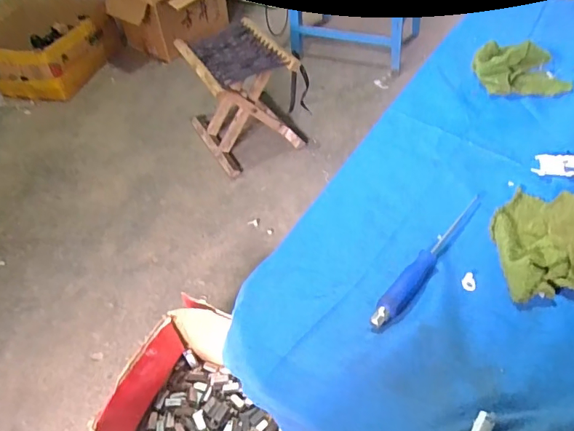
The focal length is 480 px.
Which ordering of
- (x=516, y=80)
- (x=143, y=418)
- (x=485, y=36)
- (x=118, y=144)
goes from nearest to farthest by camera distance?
1. (x=516, y=80)
2. (x=485, y=36)
3. (x=143, y=418)
4. (x=118, y=144)

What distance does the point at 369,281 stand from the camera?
446 millimetres

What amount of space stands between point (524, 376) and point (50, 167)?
61.11 inches

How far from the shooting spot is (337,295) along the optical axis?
1.441 ft

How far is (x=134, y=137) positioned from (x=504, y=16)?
123.0 centimetres

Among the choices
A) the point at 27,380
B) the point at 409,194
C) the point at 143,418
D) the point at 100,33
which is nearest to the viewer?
the point at 409,194

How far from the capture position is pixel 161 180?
4.849ft

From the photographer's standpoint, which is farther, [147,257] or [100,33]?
[100,33]

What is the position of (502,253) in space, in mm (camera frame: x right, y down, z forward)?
(200, 36, 445)

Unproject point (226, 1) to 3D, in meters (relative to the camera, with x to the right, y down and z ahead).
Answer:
(-0.256, -0.911, 2.037)

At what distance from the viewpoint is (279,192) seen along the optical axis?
1422 mm

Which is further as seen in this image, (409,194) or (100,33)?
(100,33)

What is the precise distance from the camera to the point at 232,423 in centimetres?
95.6

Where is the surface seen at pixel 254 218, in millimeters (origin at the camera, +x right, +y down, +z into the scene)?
(-92, 7, 1344)

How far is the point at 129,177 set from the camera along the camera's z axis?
4.944ft

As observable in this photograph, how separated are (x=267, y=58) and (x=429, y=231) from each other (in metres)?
1.002

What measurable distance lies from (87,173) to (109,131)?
22.2cm

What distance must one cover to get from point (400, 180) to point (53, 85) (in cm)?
155.7

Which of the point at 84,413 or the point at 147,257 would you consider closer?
the point at 84,413

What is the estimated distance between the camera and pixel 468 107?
0.619 m

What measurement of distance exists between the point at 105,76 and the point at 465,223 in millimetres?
1803

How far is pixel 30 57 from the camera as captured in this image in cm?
176.4

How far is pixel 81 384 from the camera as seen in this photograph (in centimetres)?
105.3
